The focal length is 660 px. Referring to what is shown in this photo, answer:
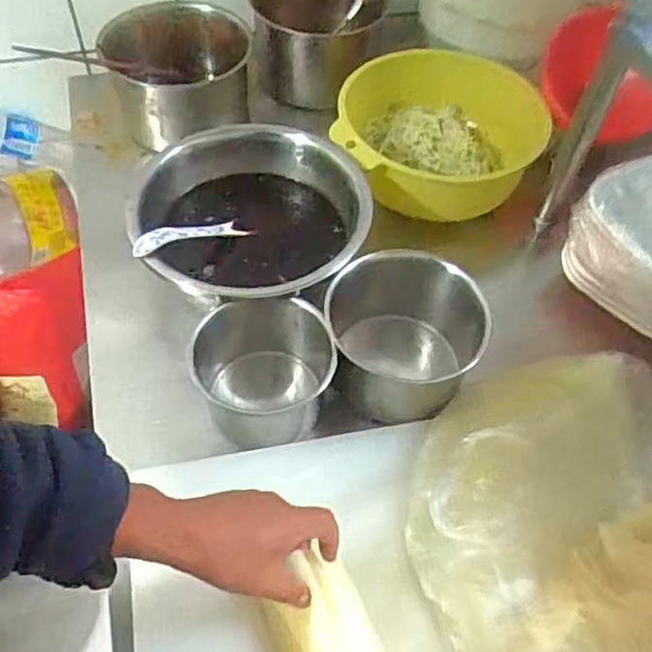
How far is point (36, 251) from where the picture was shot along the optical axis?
102.6cm

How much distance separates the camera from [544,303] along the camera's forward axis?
844 millimetres

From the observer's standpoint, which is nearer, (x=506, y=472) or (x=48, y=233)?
(x=506, y=472)

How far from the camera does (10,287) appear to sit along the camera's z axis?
3.490 feet

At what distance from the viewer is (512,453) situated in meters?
0.591

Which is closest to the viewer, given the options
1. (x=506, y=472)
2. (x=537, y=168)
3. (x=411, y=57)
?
(x=506, y=472)

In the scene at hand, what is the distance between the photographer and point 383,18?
0.982 meters

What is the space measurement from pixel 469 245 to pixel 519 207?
0.259 feet

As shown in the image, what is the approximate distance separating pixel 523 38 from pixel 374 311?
0.547m

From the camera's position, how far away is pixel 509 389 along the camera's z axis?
67.6 centimetres

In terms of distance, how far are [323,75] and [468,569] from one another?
813 mm

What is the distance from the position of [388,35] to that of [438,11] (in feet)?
0.271

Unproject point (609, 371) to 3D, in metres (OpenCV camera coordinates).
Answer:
(0.289, 0.046, 0.675)

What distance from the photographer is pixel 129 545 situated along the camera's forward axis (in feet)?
1.488

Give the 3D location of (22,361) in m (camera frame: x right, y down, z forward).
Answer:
(-0.525, 0.061, 1.149)

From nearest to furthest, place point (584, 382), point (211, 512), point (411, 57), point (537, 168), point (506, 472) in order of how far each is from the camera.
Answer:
point (211, 512), point (506, 472), point (584, 382), point (537, 168), point (411, 57)

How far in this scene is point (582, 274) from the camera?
0.727 m

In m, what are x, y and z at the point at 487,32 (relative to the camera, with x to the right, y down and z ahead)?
(0.242, -0.440, 0.994)

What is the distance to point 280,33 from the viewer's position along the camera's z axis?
0.957 meters

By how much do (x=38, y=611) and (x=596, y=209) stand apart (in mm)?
1275

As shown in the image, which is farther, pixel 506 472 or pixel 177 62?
pixel 177 62

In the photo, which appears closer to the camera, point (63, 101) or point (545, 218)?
point (545, 218)

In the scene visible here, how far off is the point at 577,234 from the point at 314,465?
0.375 metres
